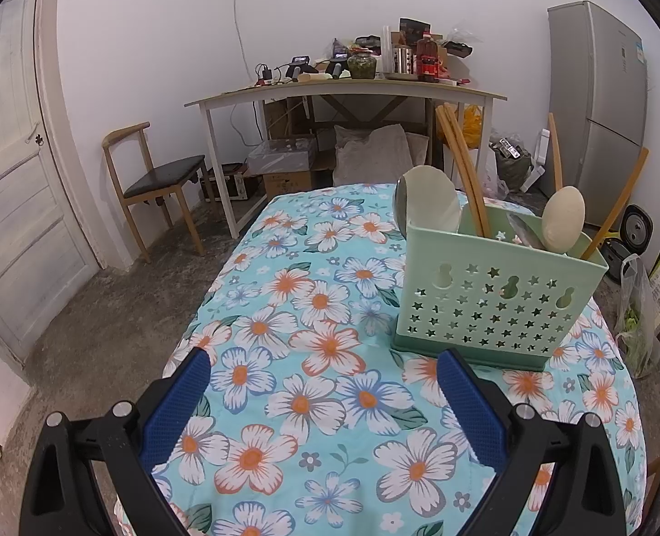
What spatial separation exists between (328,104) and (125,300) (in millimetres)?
1787

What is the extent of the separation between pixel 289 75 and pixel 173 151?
82.3 cm

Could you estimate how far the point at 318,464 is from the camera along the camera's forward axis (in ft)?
0.59

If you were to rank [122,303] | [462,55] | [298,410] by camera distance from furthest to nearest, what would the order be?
[462,55], [122,303], [298,410]

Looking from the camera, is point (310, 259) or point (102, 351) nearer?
point (310, 259)

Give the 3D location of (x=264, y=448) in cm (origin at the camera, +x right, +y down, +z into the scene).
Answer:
(-5.2, 14.7, 19.0)

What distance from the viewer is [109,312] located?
979mm

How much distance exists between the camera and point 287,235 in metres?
0.42

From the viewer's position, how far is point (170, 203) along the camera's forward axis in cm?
148.0

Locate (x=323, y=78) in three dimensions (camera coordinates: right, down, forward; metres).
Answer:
(-0.016, -0.703, 0.868)

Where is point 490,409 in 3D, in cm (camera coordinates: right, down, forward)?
(4.8, 4.1, 6.6)

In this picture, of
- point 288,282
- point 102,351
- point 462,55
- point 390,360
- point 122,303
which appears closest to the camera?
point 390,360

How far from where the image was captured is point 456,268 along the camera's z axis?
19.5cm

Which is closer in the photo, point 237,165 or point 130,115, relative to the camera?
point 130,115

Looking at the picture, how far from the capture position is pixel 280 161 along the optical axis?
1181 millimetres

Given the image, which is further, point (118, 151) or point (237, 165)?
point (237, 165)

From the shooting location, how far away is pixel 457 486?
0.15 metres

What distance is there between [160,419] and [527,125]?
2.46 m

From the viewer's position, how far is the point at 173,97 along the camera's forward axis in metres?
1.27

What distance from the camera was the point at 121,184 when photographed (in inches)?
43.01

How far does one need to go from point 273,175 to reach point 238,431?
118.6 centimetres

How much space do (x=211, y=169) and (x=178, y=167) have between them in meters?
0.60

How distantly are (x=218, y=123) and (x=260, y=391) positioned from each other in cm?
205.0
